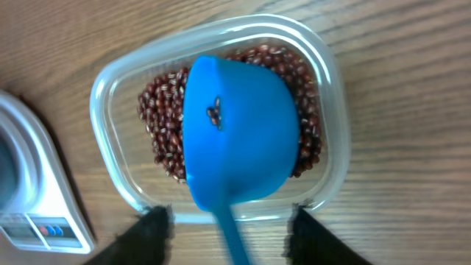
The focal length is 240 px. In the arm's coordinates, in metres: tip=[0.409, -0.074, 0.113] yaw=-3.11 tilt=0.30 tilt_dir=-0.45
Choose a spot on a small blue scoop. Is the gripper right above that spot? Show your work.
Small blue scoop: at (241, 150)
Spot straight below the gripper: (245, 190)
Gap right in the picture: about -0.002 m
Gap up in the picture: about 0.021 m
Picture right, in the arm's axes = (cos(yaw), sin(yaw)) = (cos(-3.11), sin(-3.11)) = (-1.000, -0.032)
Picture up, in the arm's axes = (-sin(yaw), cos(yaw)) = (0.032, -1.000)
Move = gap right * picture right + gap up * picture up = -0.002 * (-1.000, -0.032) + 0.021 * (0.032, -1.000) = (0.003, -0.021) m
Target = tip + move = (0.409, -0.074) + (0.003, -0.021) = (0.412, -0.095) m
Length of the move = sqrt(0.003^2 + (-0.021)^2) = 0.021 m
Lined up (within 0.02 m)? 0.021 >= 0.02, so no
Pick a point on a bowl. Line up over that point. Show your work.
Bowl: at (110, 107)
Spot straight below the gripper: (245, 190)
Gap right in the picture: about -0.104 m
Gap up in the picture: about 0.029 m
Picture right, in the arm's axes = (cos(yaw), sin(yaw)) = (cos(-3.11), sin(-3.11)) = (-1.000, -0.032)
Picture up, in the arm's axes = (-sin(yaw), cos(yaw)) = (0.032, -1.000)
Move = gap right * picture right + gap up * picture up = -0.104 * (-1.000, -0.032) + 0.029 * (0.032, -1.000) = (0.105, -0.026) m
Target = tip + move = (0.409, -0.074) + (0.105, -0.026) = (0.514, -0.100) m
Length of the move = sqrt(0.105^2 + (-0.026)^2) = 0.108 m
Lined up before the move (within 0.02 m)? 0.108 >= 0.02, so no
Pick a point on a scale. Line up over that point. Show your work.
Scale: at (43, 224)
Spot straight below the gripper: (245, 190)
Gap right in the picture: about -0.285 m
Gap up in the picture: about -0.142 m
Picture right, in the arm's axes = (cos(yaw), sin(yaw)) = (cos(-3.11), sin(-3.11)) = (-1.000, -0.032)
Picture up, in the arm's axes = (-sin(yaw), cos(yaw)) = (0.032, -1.000)
Move = gap right * picture right + gap up * picture up = -0.285 * (-1.000, -0.032) + (-0.142) * (0.032, -1.000) = (0.280, 0.151) m
Target = tip + move = (0.409, -0.074) + (0.280, 0.151) = (0.689, 0.077) m
Length of the move = sqrt(0.280^2 + 0.151^2) = 0.318 m
Lined up before the move (within 0.02 m)? 0.318 >= 0.02, so no
